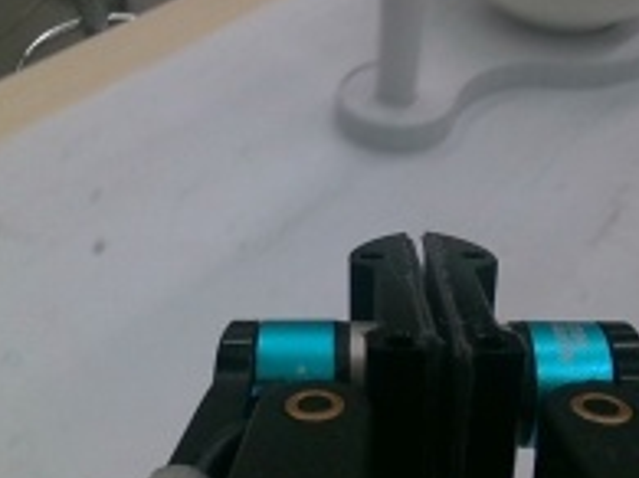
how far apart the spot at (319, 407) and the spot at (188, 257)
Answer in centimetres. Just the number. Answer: 22.3
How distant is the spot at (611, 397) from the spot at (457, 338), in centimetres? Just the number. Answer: 1.9
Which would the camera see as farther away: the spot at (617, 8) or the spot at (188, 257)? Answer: spot at (617, 8)
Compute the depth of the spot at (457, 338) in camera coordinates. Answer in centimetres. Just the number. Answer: 8.5
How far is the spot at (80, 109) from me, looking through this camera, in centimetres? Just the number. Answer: 36.6
